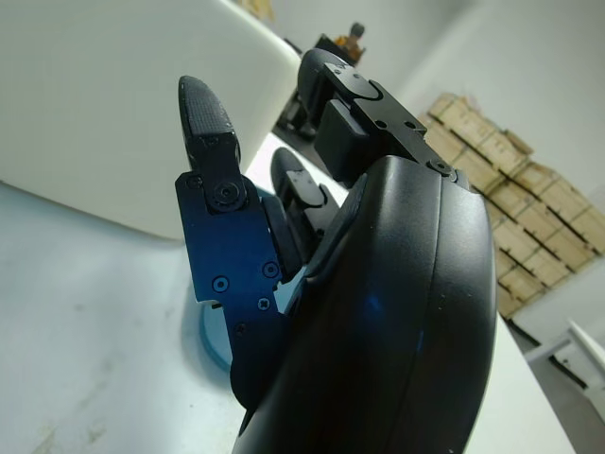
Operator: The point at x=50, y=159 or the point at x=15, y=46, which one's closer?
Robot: The point at x=15, y=46, I think.
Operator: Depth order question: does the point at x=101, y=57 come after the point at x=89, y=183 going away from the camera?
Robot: Nope.
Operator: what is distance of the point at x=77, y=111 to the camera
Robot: 6.4 in from the camera.
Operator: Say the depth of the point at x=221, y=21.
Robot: It's about 5.8 in away.
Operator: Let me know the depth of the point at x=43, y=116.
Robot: Looks like 6.3 in.
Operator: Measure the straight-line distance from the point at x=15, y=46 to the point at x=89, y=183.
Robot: They're about 3.2 in apart.
